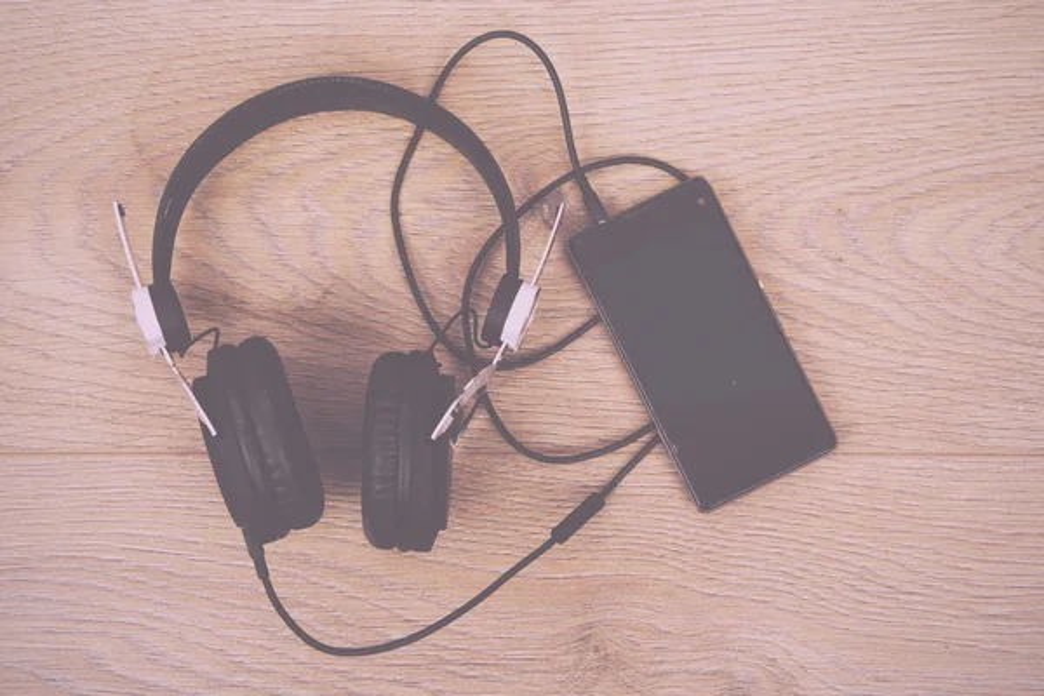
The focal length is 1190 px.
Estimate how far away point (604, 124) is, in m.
0.586
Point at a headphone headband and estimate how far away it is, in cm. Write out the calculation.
Position in the image: (308, 105)
Endpoints: (180, 160), (479, 140)
Apparent size = √((479 − 180)² + (160 − 140)²) = 300 px
Actual size ≈ 13.2 cm
Distance from the camera = focal length × actual size ÷ apparent size = 1190 × 13.2 ÷ 300 = 52.4 cm
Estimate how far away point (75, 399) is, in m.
0.584
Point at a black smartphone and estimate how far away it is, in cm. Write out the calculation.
Position in the image: (702, 343)
Endpoints: (635, 207), (768, 479)
Apparent size = √((768 − 635)² + (479 − 207)²) = 303 px
Actual size ≈ 14.7 cm
Distance from the camera = focal length × actual size ÷ apparent size = 1190 × 14.7 ÷ 303 = 57.7 cm
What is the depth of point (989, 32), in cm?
58.8
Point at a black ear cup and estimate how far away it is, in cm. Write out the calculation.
Position in the image: (258, 441)
Endpoints: (230, 345), (284, 535)
Apparent size = √((284 − 230)² + (535 − 345)²) = 198 px
Actual size ≈ 8.5 cm
Distance from the camera = focal length × actual size ÷ apparent size = 1190 × 8.5 ÷ 198 = 51.1 cm
